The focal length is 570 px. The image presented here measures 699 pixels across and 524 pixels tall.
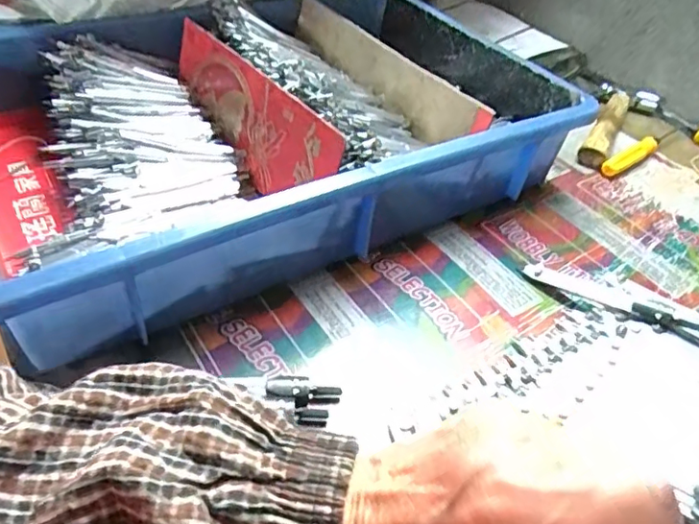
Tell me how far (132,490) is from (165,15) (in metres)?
0.43

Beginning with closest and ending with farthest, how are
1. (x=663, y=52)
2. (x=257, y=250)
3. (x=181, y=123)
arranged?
(x=257, y=250)
(x=181, y=123)
(x=663, y=52)

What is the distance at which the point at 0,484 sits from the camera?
19.2 cm

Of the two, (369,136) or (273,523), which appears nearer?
(273,523)

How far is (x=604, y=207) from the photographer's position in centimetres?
47.0

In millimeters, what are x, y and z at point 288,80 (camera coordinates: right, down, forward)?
(-45, -134, 420)

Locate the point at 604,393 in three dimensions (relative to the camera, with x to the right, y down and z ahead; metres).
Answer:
(0.136, 0.070, 0.304)

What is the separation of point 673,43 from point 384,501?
57.1 centimetres

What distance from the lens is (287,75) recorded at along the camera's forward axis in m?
0.42

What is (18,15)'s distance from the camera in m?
0.45

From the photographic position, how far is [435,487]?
17.8 centimetres

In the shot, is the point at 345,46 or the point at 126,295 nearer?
the point at 126,295

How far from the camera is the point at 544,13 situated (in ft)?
2.19

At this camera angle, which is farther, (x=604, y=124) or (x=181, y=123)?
(x=604, y=124)

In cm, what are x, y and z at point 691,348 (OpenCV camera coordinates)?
(20.1, 5.1, 33.6)

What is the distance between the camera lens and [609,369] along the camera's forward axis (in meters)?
0.32

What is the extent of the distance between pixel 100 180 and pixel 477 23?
0.48 meters

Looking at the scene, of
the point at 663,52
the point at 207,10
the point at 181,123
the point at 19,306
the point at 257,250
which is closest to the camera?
the point at 19,306

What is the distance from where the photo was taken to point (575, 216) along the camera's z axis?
1.498ft

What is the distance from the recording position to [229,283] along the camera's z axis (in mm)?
341

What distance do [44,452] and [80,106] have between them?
30.8 centimetres

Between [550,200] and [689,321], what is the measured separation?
15.9cm

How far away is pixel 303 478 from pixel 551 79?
0.38 meters
